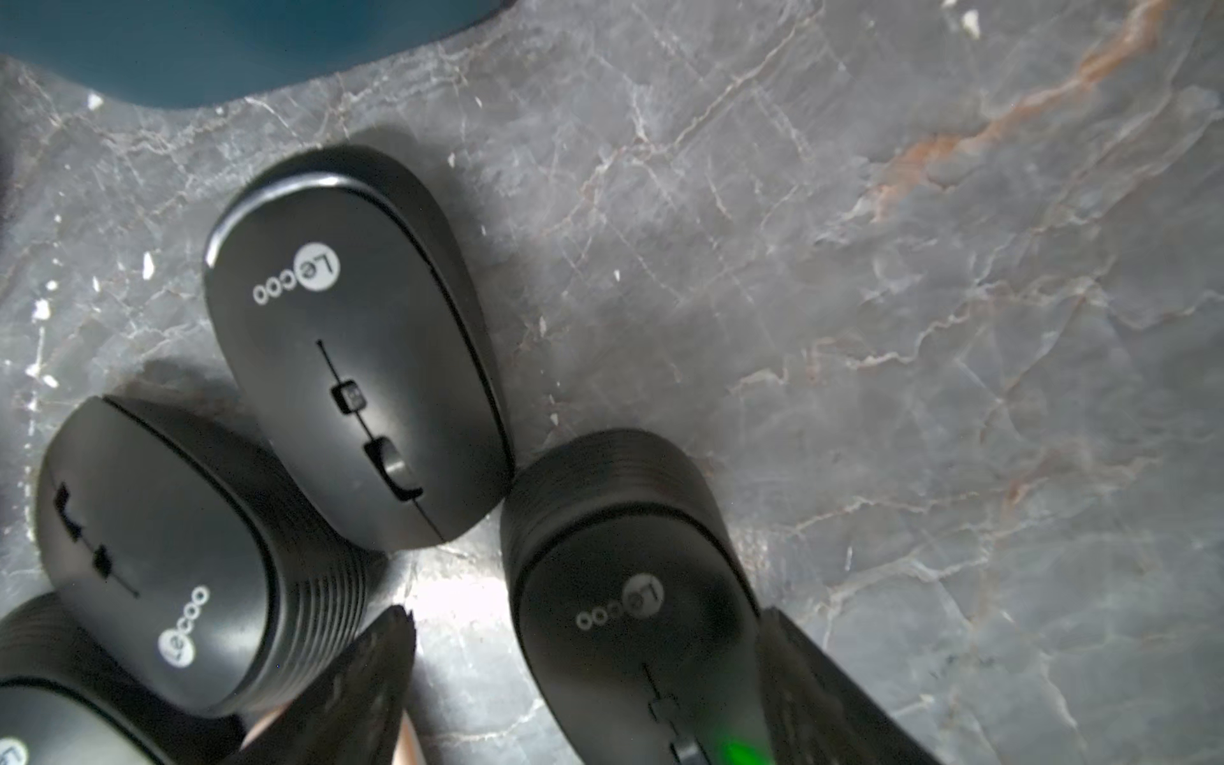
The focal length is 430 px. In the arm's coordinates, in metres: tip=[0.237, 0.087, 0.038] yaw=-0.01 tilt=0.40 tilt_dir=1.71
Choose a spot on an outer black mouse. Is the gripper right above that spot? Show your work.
Outer black mouse: at (639, 713)
Spot straight below the gripper: (599, 560)
Gap right in the image ~ 0.011 m
Gap up in the image ~ -0.017 m
Image right, in the arm's axes = (cos(yaw), sin(yaw)) = (cos(-0.01), sin(-0.01)) = (1.000, -0.010)
Image up, in the arm's axes = (-sin(yaw), cos(yaw)) = (0.010, 1.000)
Move = gap right * image right + gap up * image up = 0.011 * (1.000, -0.010) + (-0.017) * (0.010, 1.000) = (0.011, -0.017) m
New position = tip + move = (0.237, 0.087) + (0.011, -0.017) = (0.248, 0.070) m
Length of the move = sqrt(0.011**2 + (-0.017)**2) = 0.02025 m
Lined up (within 0.02 m)? 0.02025 >= 0.02, so no
